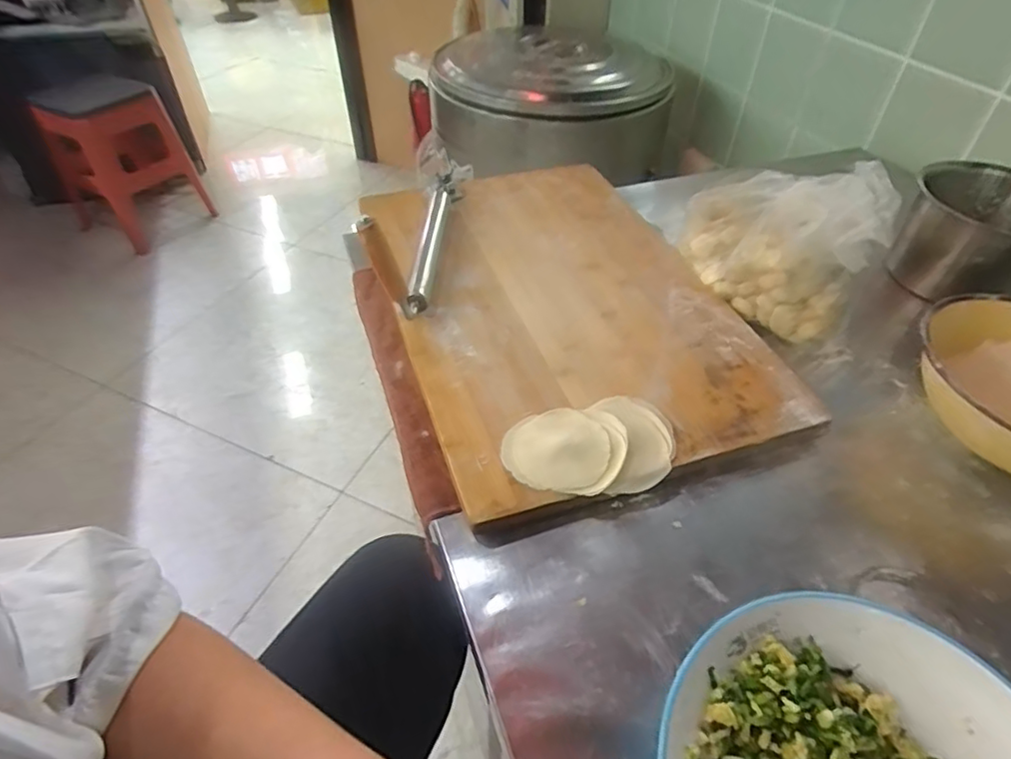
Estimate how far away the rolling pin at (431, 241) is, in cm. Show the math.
Opposite edges: (445, 180), (413, 317)
Actual size ≈ 15.0 cm
Size in pixels = √((445 − 413)² + (317 − 180)²) = 141 px
Focal length ≈ 580 px
Depth = focal length × actual size ÷ size in pixels = 580 × 15.0 ÷ 141 = 61.7 cm
